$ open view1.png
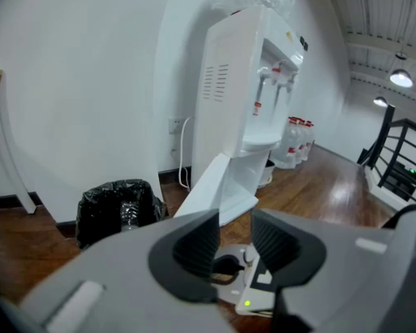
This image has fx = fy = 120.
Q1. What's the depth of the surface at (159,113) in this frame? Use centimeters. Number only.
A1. 56.3

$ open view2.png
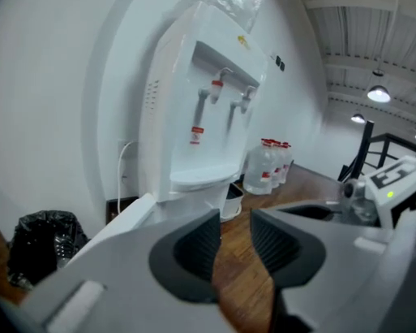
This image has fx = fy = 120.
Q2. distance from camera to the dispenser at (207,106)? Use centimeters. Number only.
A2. 26.8

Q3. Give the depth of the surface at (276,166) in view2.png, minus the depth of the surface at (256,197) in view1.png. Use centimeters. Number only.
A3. 28.3

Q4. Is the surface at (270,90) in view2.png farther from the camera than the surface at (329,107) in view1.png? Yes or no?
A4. No.

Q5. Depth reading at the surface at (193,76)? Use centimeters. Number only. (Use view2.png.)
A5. 21.0

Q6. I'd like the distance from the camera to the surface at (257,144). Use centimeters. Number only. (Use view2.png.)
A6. 114.4

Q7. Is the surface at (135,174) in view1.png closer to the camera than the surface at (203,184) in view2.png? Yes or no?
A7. No.

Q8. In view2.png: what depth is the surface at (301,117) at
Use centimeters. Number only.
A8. 159.0

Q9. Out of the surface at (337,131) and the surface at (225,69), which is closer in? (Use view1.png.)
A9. surface at (225,69)

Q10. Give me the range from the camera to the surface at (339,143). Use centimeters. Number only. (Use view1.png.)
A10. 216.3

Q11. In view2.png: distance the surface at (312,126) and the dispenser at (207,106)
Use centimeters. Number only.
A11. 318.3

